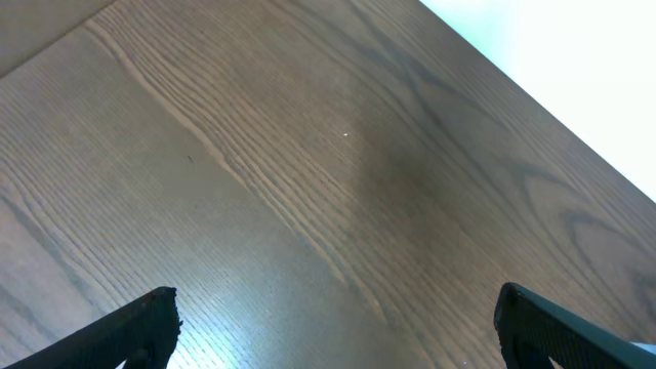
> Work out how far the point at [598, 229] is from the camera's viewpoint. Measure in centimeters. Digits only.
42.7
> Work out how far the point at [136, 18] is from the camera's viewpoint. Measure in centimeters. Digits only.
42.3
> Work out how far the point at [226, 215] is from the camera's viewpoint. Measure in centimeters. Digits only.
37.8
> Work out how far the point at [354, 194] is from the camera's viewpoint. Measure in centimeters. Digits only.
40.1
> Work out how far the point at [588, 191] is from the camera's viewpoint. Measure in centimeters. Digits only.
43.8
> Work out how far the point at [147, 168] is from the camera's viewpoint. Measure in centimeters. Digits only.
38.0
